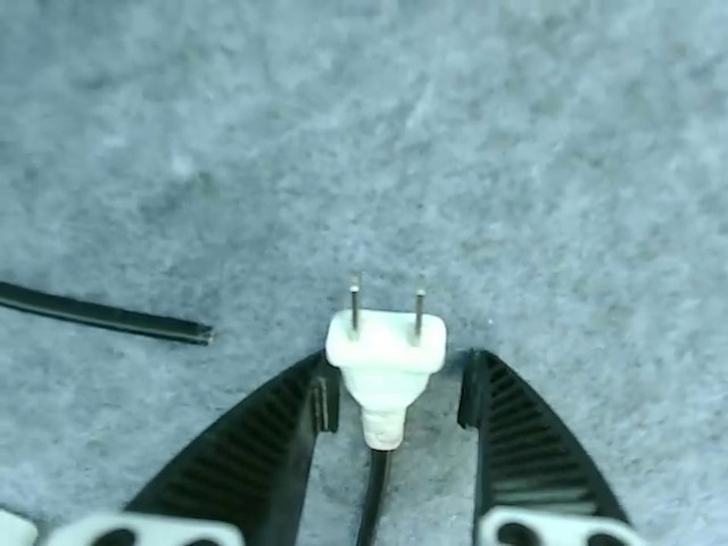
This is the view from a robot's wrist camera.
Measured point to point, the white plug @ <386, 345> and the spot at <375, 97> are 5.0 centimetres apart.
The spot at <709, 96> has a depth from the camera of 8.9 centimetres.
Of the white plug @ <386, 345> and the spot at <375, 97>, the one nearer the lens is the spot at <375, 97>.
From the camera, the spot at <479, 395> is more distant than the spot at <582, 495> by 2.3 centimetres.
